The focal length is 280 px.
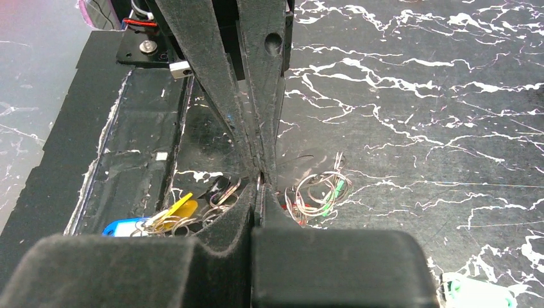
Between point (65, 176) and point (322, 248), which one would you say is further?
point (65, 176)

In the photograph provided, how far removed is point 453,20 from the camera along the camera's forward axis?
0.384m

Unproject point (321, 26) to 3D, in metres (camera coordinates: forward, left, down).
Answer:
(0.365, -0.064, -0.171)

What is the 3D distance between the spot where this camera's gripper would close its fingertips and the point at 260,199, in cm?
3.3

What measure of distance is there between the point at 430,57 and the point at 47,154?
17.22 inches

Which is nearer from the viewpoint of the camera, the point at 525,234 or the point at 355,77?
the point at 525,234

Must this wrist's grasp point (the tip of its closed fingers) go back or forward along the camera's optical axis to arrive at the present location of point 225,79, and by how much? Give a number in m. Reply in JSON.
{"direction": "back", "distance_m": 0.022}

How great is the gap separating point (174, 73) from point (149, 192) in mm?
123

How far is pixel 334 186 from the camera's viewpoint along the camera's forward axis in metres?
0.258

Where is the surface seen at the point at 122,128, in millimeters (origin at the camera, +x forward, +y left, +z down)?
(279, 152, -28)

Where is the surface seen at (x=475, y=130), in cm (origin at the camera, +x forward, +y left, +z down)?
(29.5, -21.7, -2.8)

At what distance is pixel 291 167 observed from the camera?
265 millimetres

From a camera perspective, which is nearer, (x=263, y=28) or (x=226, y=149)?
(x=263, y=28)

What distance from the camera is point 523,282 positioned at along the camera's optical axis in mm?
225

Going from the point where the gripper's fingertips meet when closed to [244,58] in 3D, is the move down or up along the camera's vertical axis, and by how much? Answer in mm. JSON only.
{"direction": "up", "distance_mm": 62}

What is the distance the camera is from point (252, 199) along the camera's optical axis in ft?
0.382

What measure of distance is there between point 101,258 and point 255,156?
0.117m

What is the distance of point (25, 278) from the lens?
0.030 meters

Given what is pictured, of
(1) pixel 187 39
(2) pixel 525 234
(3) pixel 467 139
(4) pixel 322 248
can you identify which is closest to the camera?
(4) pixel 322 248

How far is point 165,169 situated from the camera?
0.261 meters

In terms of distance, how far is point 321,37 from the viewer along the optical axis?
1.160 feet

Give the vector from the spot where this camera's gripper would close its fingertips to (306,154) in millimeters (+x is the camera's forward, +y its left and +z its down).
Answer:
(123, -41, -19)

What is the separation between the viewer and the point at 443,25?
37.7 centimetres

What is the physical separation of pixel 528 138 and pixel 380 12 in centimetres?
23.7

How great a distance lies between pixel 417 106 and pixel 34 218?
0.384 meters

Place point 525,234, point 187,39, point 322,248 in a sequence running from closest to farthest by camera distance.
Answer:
1. point 322,248
2. point 187,39
3. point 525,234

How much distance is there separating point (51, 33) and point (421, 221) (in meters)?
0.460
